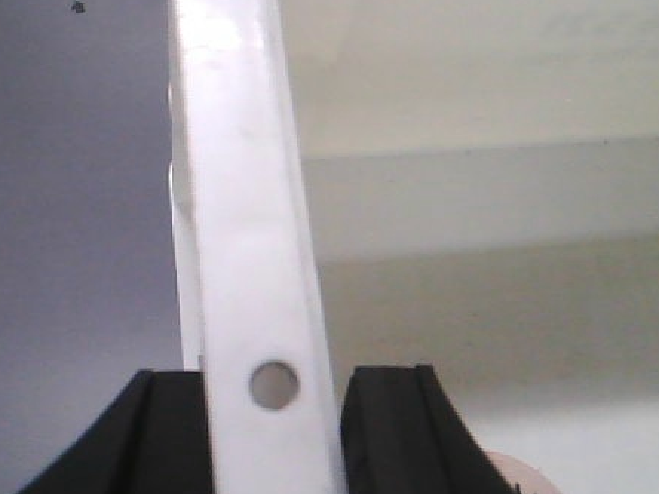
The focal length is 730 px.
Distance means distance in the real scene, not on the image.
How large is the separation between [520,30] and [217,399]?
0.782ft

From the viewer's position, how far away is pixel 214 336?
3.38 inches

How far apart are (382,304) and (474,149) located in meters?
0.095

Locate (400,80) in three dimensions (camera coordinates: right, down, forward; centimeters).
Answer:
(2.9, -6.9, 30.3)

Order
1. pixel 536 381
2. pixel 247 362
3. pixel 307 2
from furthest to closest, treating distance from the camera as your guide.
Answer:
pixel 536 381, pixel 307 2, pixel 247 362

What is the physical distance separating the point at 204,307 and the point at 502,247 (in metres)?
0.293

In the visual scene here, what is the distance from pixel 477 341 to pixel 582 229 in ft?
0.270

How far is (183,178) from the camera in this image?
9.6 centimetres

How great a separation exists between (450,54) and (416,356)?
13.5 cm

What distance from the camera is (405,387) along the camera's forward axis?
99mm

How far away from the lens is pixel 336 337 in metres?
0.336

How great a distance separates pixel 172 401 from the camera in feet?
0.316

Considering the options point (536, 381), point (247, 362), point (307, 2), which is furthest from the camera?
point (536, 381)

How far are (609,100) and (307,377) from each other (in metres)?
0.306

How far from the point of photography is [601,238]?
1.225ft

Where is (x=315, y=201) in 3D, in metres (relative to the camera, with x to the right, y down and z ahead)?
(-0.007, -0.022, 0.352)

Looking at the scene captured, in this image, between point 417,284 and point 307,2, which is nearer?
point 307,2

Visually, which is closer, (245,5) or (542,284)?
(245,5)

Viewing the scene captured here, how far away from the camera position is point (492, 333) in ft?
1.143

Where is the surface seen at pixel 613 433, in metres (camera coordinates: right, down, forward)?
(0.126, 0.083, 0.340)

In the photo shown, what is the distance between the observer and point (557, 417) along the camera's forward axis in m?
0.339

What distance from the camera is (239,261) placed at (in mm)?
90

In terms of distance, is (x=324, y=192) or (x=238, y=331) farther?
(x=324, y=192)
